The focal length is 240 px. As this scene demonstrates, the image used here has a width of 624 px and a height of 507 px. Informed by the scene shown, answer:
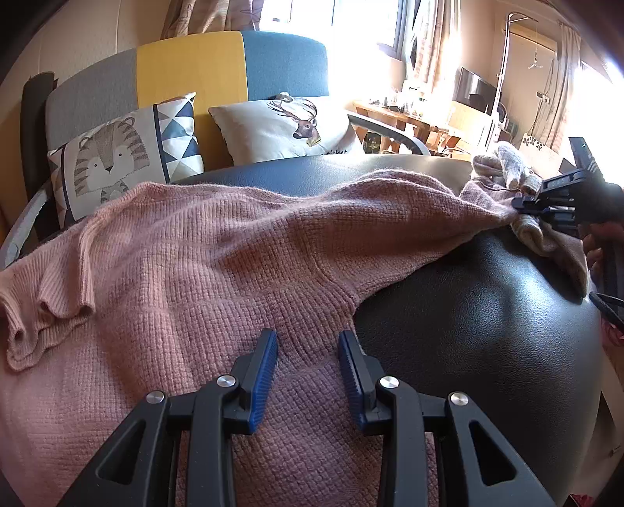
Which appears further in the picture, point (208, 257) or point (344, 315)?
point (208, 257)

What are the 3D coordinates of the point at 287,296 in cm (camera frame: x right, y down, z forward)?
(-1.1, 1.3, 13.4)

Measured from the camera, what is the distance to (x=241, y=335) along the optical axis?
0.119m

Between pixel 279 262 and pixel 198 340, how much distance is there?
0.217ft

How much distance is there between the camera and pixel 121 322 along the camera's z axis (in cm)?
11.3

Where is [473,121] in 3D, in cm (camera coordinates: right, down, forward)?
(135.3, -124.6, 130.8)

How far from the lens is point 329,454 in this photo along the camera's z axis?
8.5 cm

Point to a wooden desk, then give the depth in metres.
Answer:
(397, 117), 0.978 metres

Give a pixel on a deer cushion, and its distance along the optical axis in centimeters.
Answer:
(288, 129), 63.7 centimeters

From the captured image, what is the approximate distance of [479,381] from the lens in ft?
0.410

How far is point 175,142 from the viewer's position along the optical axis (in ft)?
1.723

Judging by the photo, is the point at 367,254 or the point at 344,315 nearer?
the point at 344,315

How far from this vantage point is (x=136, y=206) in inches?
7.24

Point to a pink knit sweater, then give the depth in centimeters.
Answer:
(195, 253), 15.6 centimeters

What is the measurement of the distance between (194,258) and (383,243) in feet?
0.427

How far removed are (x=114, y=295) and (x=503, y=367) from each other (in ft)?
0.958

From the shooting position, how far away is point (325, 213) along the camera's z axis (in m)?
0.147

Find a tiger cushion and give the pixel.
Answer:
(113, 160)

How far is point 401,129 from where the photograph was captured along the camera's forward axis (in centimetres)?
105.0

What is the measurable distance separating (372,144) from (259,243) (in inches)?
56.13

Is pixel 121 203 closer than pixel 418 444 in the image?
No
